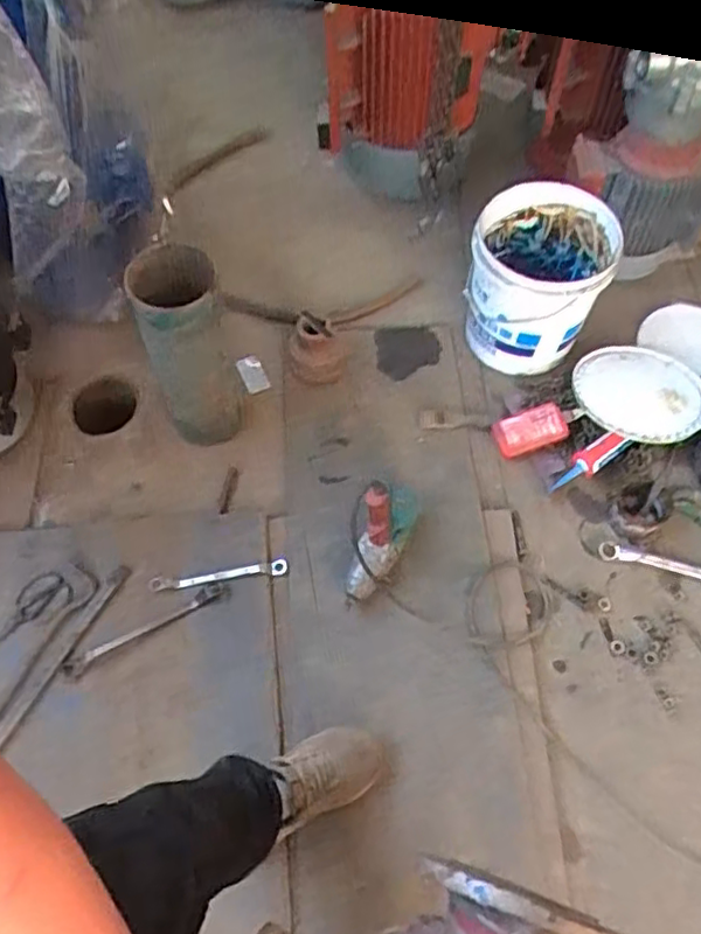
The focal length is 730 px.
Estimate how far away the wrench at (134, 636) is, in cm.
136.1
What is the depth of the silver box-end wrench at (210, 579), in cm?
141.9
